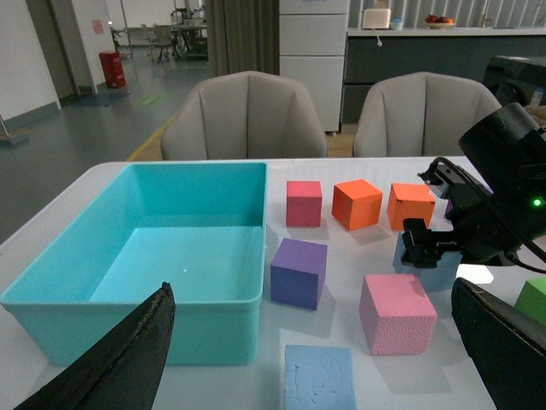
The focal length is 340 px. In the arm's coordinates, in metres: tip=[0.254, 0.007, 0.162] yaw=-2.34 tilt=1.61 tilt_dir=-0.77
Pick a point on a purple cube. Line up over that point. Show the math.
Purple cube: pixel (299, 265)
Going straight down, the gripper lands: below the image
Gap right in the image: about 0.029 m
Gap up in the image: about 0.245 m
Image right, in the arm's axes = (cos(yaw), sin(yaw)) = (cos(-2.34), sin(-2.34)) = (-0.696, -0.718)
Image up, in the arm's axes = (-sin(yaw), cos(yaw)) = (0.718, -0.696)
Move = gap right * image right + gap up * image up = 0.029 * (-0.696, -0.718) + 0.245 * (0.718, -0.696) = (0.156, -0.191) m
Target = tip + move = (0.254, 0.007) + (0.156, -0.191) = (0.410, -0.184) m
Length of the move = sqrt(0.156^2 + (-0.191)^2) = 0.247 m
Lined up before moving (within 0.02 m)? 0.247 >= 0.02, so no
